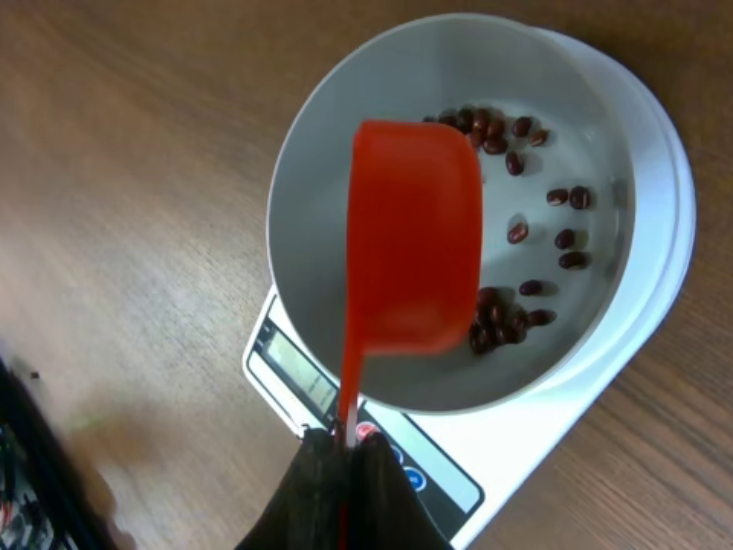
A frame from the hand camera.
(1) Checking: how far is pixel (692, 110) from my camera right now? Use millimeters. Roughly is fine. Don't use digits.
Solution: one hundred eighty-seven millimetres
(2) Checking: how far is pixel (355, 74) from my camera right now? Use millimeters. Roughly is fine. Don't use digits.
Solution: one hundred sixty-nine millimetres
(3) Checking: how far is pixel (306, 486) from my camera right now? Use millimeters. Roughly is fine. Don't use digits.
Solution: sixty-nine millimetres
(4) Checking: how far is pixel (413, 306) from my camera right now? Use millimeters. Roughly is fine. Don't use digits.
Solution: ninety-six millimetres
